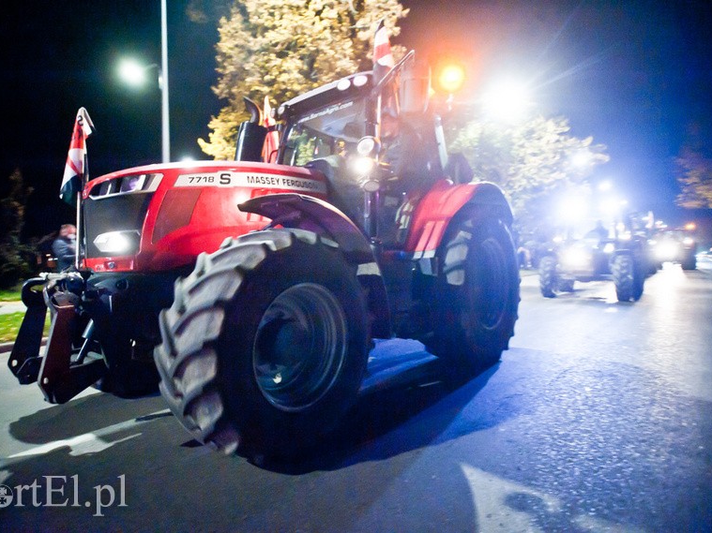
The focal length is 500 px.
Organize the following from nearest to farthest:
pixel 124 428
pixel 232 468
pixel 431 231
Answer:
pixel 232 468 → pixel 124 428 → pixel 431 231

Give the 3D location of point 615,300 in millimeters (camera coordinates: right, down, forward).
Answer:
(6278, 816, 12311)

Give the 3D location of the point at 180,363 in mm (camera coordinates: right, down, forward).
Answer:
(-960, 533, 2727)

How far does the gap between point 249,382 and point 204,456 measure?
3.10 feet

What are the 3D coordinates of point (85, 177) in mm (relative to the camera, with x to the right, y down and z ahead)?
(-2362, -779, 4342)

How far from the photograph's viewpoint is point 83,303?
335 cm

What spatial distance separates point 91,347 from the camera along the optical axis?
3646mm

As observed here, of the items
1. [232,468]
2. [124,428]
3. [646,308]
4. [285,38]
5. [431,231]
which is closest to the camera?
[232,468]

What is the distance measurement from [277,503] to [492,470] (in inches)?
53.2

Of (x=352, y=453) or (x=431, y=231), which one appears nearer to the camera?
(x=352, y=453)

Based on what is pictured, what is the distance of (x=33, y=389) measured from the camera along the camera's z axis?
17.5 ft

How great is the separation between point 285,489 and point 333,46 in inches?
489

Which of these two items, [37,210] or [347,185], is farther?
[37,210]

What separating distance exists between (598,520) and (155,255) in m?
3.11

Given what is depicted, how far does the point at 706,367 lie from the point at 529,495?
395cm

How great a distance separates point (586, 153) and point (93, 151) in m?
24.0

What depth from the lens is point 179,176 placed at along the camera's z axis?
356 cm

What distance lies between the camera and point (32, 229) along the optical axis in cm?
1982

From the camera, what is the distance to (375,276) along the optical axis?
3952mm

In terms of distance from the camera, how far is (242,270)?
2816 millimetres

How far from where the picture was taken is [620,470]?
10.4ft

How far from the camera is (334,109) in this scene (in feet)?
16.9

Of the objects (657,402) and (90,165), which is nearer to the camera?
(657,402)
